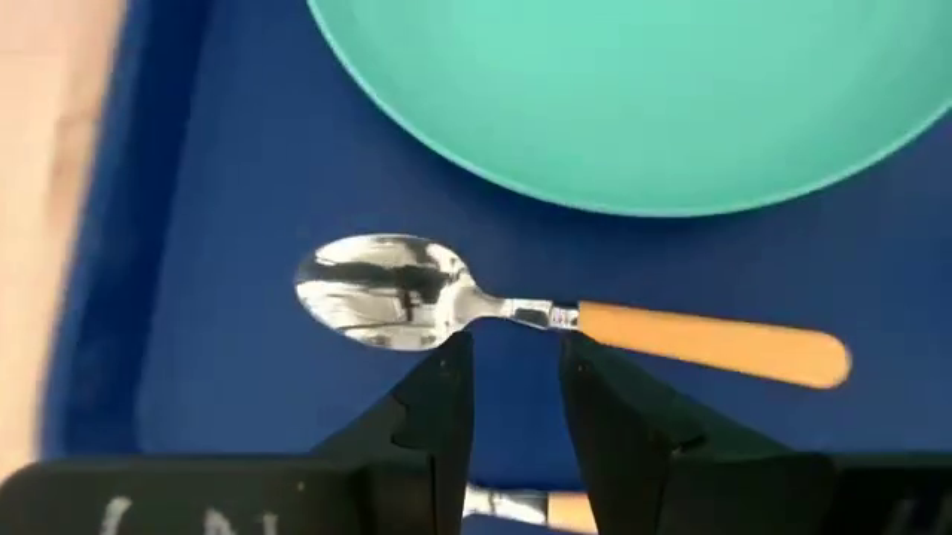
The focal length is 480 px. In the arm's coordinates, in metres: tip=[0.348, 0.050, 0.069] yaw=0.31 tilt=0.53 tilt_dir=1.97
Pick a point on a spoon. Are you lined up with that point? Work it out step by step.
Spoon: pixel (565, 315)
Where the gripper would land: (517, 358)
Gap right in the picture: about 0.018 m
Gap up in the picture: about 0.015 m
Picture right, in the arm's axes = (cos(yaw), sin(yaw)) = (cos(0.31), sin(0.31)) = (0.952, 0.305)
Picture up, in the arm's axes = (-sin(yaw), cos(yaw)) = (-0.305, 0.952)
Move = gap right * picture right + gap up * picture up = 0.018 * (0.952, 0.305) + 0.015 * (-0.305, 0.952) = (0.013, 0.020) m
Target = tip + move = (0.348, 0.050) + (0.013, 0.020) = (0.361, 0.070) m
Distance to move = sqrt(0.013^2 + 0.020^2) = 0.024 m
Lined up (within 0.02 m)? 0.024 >= 0.02, so no
